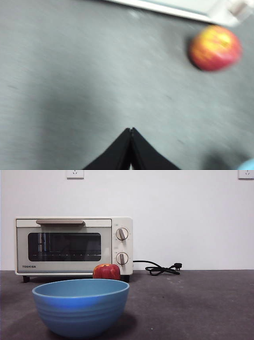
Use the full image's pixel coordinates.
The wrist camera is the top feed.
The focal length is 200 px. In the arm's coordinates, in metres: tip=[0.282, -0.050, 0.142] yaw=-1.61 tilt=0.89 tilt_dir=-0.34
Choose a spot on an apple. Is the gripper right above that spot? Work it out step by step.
Apple: pixel (215, 47)
Spot straight below the gripper: (94, 163)
Error right in the image ≈ 0.170 m
Error up in the image ≈ 0.176 m
Image right, in the arm's axes = (cos(yaw), sin(yaw)) = (cos(-1.61), sin(-1.61)) = (-0.039, -0.999)
Image up, in the arm's axes = (-sin(yaw), cos(yaw)) = (0.999, -0.039)
Move = error right × image right + error up × image up = 0.170 × (-0.039, -0.999) + 0.176 × (0.999, -0.039) = (0.169, -0.177) m
Target = tip + move = (0.282, -0.050) + (0.169, -0.177) = (0.451, -0.227) m
Distance to move = √(0.169² + (-0.177)²) = 0.245 m
Lined up (within 0.02 m)? 0.245 ≥ 0.02, so no
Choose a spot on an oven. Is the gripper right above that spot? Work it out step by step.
Oven: pixel (171, 3)
Spot straight below the gripper: (94, 163)
Error right in the image ≈ 0.105 m
Error up in the image ≈ 0.263 m
Image right, in the arm's axes = (cos(yaw), sin(yaw)) = (cos(-1.61), sin(-1.61)) = (-0.039, -0.999)
Image up, in the arm's axes = (-sin(yaw), cos(yaw)) = (0.999, -0.039)
Move = error right × image right + error up × image up = 0.105 × (-0.039, -0.999) + 0.263 × (0.999, -0.039) = (0.259, -0.115) m
Target = tip + move = (0.282, -0.050) + (0.259, -0.115) = (0.541, -0.165) m
Distance to move = √(0.259² + (-0.115)²) = 0.283 m
Lined up (within 0.02 m)? 0.283 ≥ 0.02, so no
